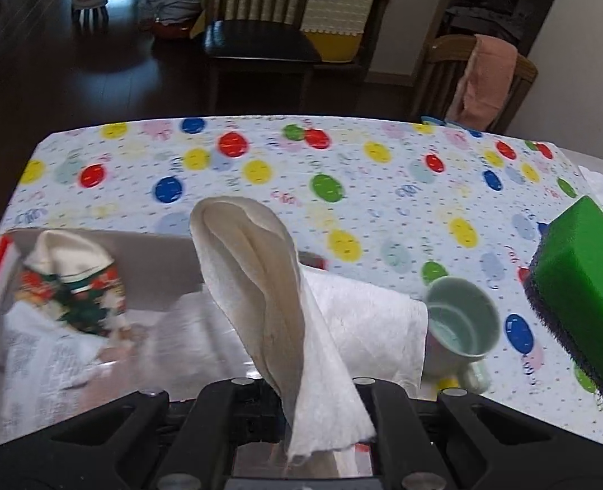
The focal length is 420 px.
### Work out how far the point at (586, 304) is from the camera's viewpoint. Give it in meters.
0.142 metres.

### Identify whichever of the point at (419, 99) and the table at (362, 179) lies farther from the camera.
The point at (419, 99).

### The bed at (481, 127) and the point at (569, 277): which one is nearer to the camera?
I can't see the bed here.

### the depth at the point at (52, 5)? Give it in meters.
2.479 metres.

